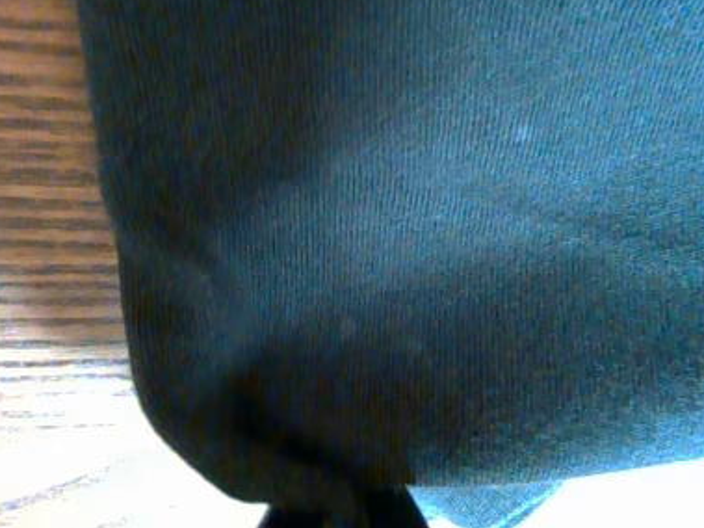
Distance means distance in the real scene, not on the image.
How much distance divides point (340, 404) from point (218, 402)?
0.057 feet

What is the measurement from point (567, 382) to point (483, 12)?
0.055 meters

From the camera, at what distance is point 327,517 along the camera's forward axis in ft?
0.232

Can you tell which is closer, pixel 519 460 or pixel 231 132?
pixel 231 132

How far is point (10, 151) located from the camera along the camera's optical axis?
0.063m

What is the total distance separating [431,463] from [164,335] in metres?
0.045

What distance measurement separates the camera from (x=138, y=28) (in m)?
0.058

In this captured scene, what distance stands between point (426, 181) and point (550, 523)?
8.9 cm

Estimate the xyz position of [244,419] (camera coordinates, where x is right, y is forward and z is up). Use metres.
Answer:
(-0.016, 0.087, -0.022)

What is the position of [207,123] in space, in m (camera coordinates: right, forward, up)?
(-0.016, 0.064, 0.015)

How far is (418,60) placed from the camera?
0.207ft

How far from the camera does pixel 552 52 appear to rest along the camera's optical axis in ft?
0.213

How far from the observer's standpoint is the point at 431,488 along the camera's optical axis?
0.098 metres

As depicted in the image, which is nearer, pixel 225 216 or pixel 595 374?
pixel 225 216

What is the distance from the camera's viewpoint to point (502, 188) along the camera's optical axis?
0.074 m

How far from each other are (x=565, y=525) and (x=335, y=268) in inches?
3.44

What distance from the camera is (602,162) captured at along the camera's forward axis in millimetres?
74

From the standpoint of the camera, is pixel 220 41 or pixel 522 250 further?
pixel 522 250

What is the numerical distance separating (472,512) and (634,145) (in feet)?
0.238

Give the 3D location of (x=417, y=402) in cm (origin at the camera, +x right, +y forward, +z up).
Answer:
(0.9, 8.9, -2.0)

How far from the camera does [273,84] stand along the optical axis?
0.063m
